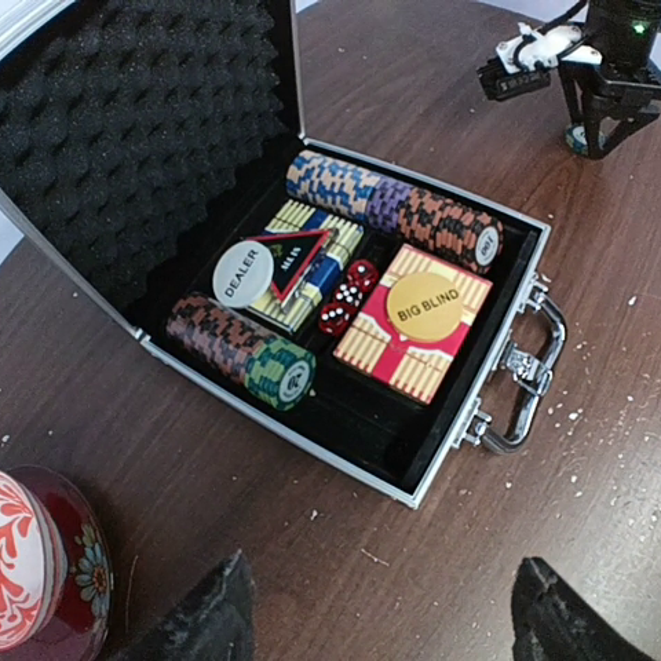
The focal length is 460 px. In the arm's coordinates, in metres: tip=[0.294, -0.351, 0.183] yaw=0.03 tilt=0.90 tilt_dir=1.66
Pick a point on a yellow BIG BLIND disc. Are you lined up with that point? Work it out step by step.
Yellow BIG BLIND disc: pixel (424, 303)
Going straight down, the gripper lands at: (405, 570)
Gap right in the image: about 0.016 m
Gap up in the image: about 0.155 m
Image right, in the arm's axes = (cos(yaw), sin(yaw)) = (cos(0.03), sin(0.03)) = (1.000, 0.030)
Image up, in the arm's axes = (-sin(yaw), cos(yaw)) = (-0.030, 1.000)
Move = gap right * image right + gap up * image up = 0.016 * (1.000, 0.030) + 0.155 * (-0.030, 1.000) = (0.011, 0.155) m
New position = tip + move = (0.294, -0.351) + (0.011, 0.155) = (0.305, -0.196) m
Length of the move = sqrt(0.011^2 + 0.155^2) = 0.155 m
Lined up (within 0.02 m)? 0.155 >= 0.02, so no
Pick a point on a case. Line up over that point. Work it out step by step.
Case: pixel (131, 130)
Going straight down, the gripper lands at: (405, 570)
Gap right in the image: about -0.131 m
Gap up in the image: about 0.195 m
Image right, in the arm's axes = (cos(yaw), sin(yaw)) = (cos(0.03), sin(0.03)) = (1.000, 0.030)
Image up, in the arm's axes = (-sin(yaw), cos(yaw)) = (-0.030, 1.000)
Move = gap right * image right + gap up * image up = -0.131 * (1.000, 0.030) + 0.195 * (-0.030, 1.000) = (-0.137, 0.191) m
New position = tip + move = (0.294, -0.351) + (-0.137, 0.191) = (0.157, -0.160) m
Length of the move = sqrt((-0.137)^2 + 0.191^2) = 0.235 m
Lined up before the move (within 0.02 m)? 0.235 >= 0.02, so no
